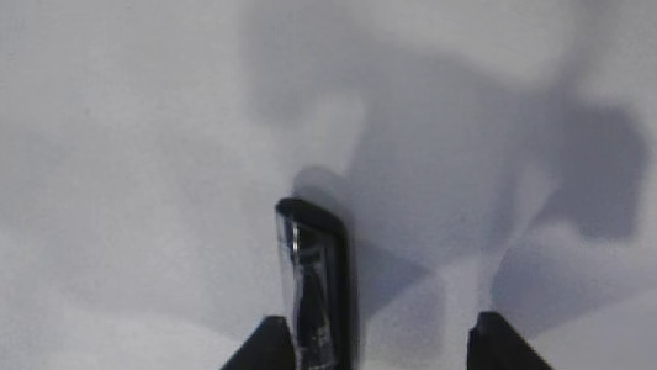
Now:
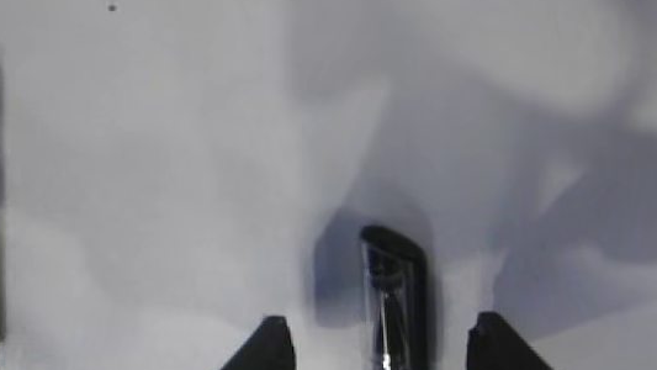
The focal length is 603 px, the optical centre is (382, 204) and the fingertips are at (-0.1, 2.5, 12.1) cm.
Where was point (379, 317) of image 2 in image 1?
[298, 293]
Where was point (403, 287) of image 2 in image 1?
[322, 261]
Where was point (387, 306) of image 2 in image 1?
[306, 281]
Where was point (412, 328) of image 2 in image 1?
[332, 302]
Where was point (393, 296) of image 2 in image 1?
[312, 270]
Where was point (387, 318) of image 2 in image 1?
[306, 293]
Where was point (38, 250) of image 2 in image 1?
out of view
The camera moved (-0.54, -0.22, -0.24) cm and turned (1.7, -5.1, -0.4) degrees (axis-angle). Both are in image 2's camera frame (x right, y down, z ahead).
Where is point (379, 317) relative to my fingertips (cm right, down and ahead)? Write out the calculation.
Match in image 1: (298, 293)
Lens distortion: small
Without the rotation = (298, 293) rotated by (-1.7, 5.1, 0.4) degrees = (351, 310)
Parallax in x = 351 - 379 = -28 px
Pixels from centre = 351 - 382 = -31 px
Depth = (focal length × move right - pixels from centre × move ahead) / parallax = (603 × (-0.54) - (-31) × (-0.24)) / (-28) = (-325.62 - 7.44) / (-28) = -333.06 / (-28) = 11.9 cm
Right of the camera = (x - centre x) × depth / focal length = (379 - 382) × 11.9 / 603 = -0.1 cm
Down from the camera = (y - centre y) × depth / focal length = (317 - 204) × 11.9 / 603 = 2.2 cm
From the fingertips = (right, down, depth) - fingertips = (-0.1, 2.2, 11.9) - (-0.1, 2.5, 12.1) = (0.0, -0.3, -0.2) cm
Is that point where the fingertips would close? yes
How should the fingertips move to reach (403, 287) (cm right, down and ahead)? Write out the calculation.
Match in image 1: (322, 261)
Lens distortion: small
Without the rotation = (322, 261) rotated by (-1.7, 5.1, 0.4) degrees = (375, 279)
Parallax in x = 375 - 403 = -28 px
Pixels from centre = 375 - 382 = -7 px
Depth = (focal length × move right - pixels from centre × move ahead) / parallax = (603 × (-0.54) - (-7) × (-0.24)) / (-28) = (-325.62 - 1.68) / (-28) = -327.3 / (-28) = 11.7 cm
Right of the camera = (x - centre x) × depth / focal length = (403 - 382) × 11.7 / 603 = 0.4 cm
Down from the camera = (y - centre y) × depth / focal length = (287 - 204) × 11.7 / 603 = 1.6 cm
From the fingertips = (right, down, depth) - fingertips = (0.4, 1.6, 11.7) - (-0.1, 2.5, 12.1) = (0.5, -0.9, -0.4) cm
Is that point where the fingertips would close? maybe
